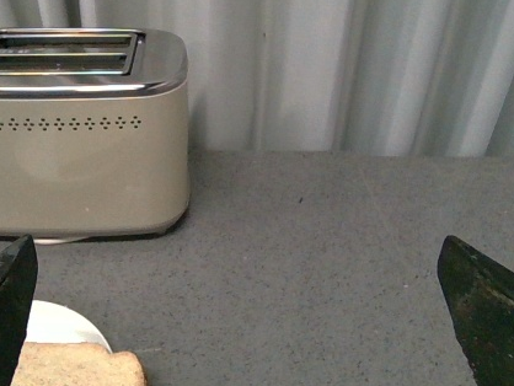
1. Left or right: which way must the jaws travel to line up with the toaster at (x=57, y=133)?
Left, judging by the image.
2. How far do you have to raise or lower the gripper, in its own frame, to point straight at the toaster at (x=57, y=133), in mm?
You'd move 144 millimeters down.
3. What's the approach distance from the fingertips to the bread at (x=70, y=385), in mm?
Roughly 138 millimeters.
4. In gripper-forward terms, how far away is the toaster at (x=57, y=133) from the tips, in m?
The toaster at (x=57, y=133) is 0.303 meters ahead.
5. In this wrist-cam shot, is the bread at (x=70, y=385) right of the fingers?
No.
